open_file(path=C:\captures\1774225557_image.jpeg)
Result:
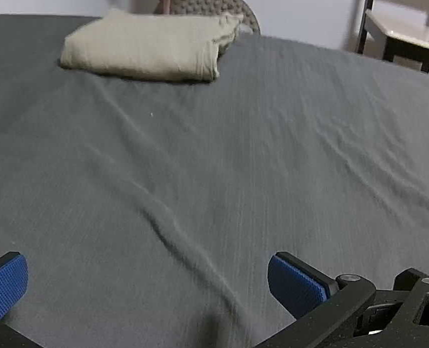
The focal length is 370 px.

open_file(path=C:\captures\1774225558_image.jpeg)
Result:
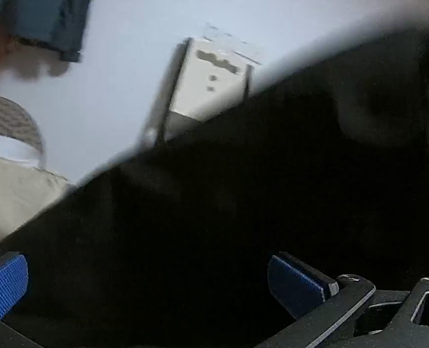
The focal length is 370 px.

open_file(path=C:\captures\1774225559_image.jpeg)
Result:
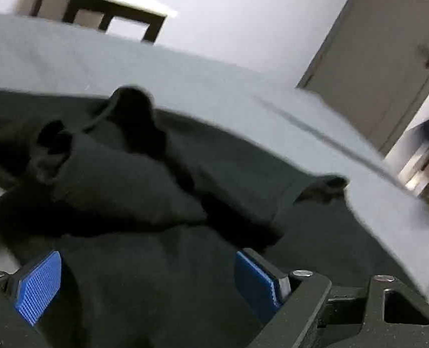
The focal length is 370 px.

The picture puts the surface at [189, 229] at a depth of 9.9 inches.
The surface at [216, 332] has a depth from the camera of 7.2 inches.
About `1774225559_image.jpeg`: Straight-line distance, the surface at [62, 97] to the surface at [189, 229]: 6.2 inches.
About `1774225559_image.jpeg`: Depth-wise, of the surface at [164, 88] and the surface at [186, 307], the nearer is the surface at [186, 307].
